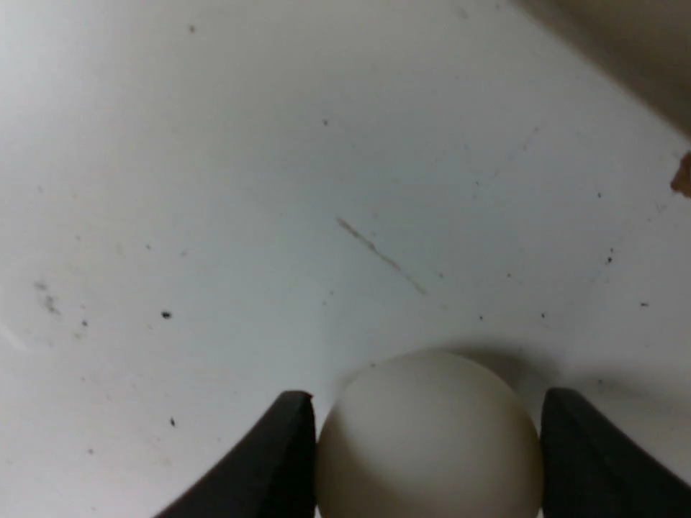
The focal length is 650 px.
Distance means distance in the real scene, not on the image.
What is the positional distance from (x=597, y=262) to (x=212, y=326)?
78 millimetres

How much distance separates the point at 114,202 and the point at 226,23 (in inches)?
1.53

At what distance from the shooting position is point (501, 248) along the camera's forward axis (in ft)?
0.419

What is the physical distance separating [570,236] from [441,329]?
0.105 ft

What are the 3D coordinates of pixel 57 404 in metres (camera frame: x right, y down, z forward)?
(-0.056, 0.029, 0.133)

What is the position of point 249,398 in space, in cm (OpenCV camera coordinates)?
(-1.9, 2.8, 13.3)

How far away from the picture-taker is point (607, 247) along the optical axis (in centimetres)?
12.7

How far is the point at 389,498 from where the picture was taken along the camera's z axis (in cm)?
9.8

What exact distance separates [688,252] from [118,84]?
114 mm

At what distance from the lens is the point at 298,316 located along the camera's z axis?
13.0cm

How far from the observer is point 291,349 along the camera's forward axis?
0.131 meters

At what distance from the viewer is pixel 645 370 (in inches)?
5.21

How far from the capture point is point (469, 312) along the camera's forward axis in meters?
0.130

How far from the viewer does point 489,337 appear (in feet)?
0.429

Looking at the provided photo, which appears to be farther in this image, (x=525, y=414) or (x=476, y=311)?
(x=476, y=311)

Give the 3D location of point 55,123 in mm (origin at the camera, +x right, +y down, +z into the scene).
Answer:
(-52, -24, 124)

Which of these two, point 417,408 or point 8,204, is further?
point 8,204

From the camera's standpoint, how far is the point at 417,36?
12.1 cm

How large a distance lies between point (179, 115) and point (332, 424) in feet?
0.205

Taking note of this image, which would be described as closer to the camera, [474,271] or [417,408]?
[417,408]

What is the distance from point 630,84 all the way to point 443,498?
0.084 meters
